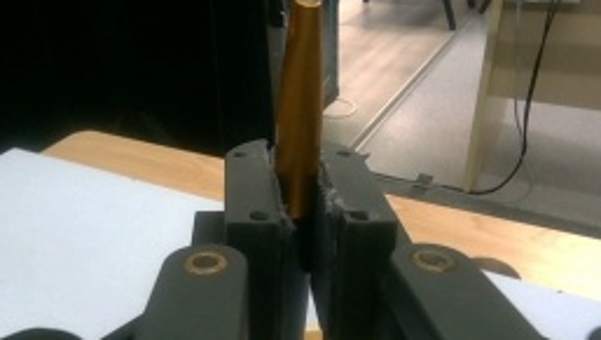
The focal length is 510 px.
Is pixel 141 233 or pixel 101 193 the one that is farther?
pixel 101 193

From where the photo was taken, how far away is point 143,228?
0.45m

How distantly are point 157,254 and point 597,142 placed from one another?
2010 mm

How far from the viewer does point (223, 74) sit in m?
1.55

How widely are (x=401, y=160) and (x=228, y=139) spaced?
66.7cm

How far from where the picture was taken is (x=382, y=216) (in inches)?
3.26

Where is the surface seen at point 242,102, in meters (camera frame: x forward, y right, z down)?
(1.636, -0.191, -0.216)

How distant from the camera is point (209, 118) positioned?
155.4 cm

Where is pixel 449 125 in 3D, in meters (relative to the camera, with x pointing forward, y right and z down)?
(2.159, 0.604, -0.178)

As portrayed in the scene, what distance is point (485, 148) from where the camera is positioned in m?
1.74

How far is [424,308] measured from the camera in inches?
2.58

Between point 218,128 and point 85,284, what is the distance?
49.35 inches

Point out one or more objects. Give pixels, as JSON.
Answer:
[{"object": "slim pen", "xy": [298, 71]}]

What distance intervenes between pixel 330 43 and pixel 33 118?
5.656 ft

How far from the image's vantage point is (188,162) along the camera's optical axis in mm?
585

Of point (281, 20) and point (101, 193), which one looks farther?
point (281, 20)

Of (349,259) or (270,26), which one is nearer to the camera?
(349,259)

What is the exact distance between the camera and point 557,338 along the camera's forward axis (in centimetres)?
33.6
